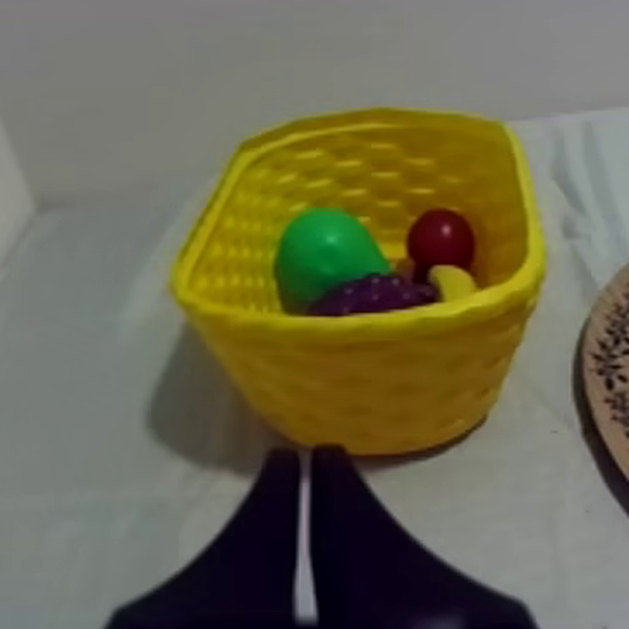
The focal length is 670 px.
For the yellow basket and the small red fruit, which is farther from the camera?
small red fruit
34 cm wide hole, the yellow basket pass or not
yep
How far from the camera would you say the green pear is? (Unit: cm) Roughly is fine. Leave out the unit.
39
